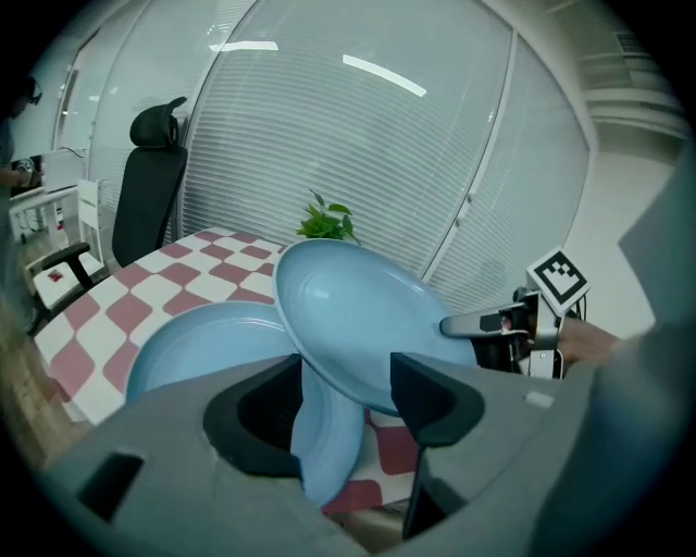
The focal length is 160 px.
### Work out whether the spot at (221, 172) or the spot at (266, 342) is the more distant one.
the spot at (221, 172)

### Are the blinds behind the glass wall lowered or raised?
The blinds are lowered.

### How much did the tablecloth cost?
I can't tell from the photo.

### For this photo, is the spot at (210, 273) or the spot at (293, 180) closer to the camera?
the spot at (210, 273)

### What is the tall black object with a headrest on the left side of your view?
It is an office chair.

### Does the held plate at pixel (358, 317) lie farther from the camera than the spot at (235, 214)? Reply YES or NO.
NO

